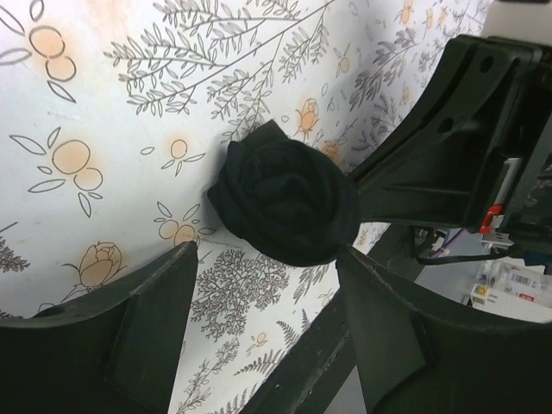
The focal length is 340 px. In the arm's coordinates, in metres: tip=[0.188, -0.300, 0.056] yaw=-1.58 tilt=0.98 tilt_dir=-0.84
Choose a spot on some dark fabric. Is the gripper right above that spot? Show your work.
Dark fabric: pixel (280, 196)
Where the gripper would land: (235, 239)
Offset right in the picture ≈ 0.015 m
Offset up in the picture ≈ 0.021 m
Picture right, in the arm's axes = (cos(yaw), sin(yaw)) = (cos(-1.58), sin(-1.58)) = (-0.009, -1.000)
Picture up, in the arm's axes = (-sin(yaw), cos(yaw)) = (1.000, -0.009)
Move = offset right × picture right + offset up × picture up = 0.015 × (-0.009, -1.000) + 0.021 × (1.000, -0.009) = (0.021, -0.015) m
New position = tip + move = (0.188, -0.300) + (0.021, -0.015) = (0.209, -0.315) m
Distance to move = √(0.021² + (-0.015)²) = 0.026 m
Lined up (within 0.02 m)? 0.026 ≥ 0.02, so no
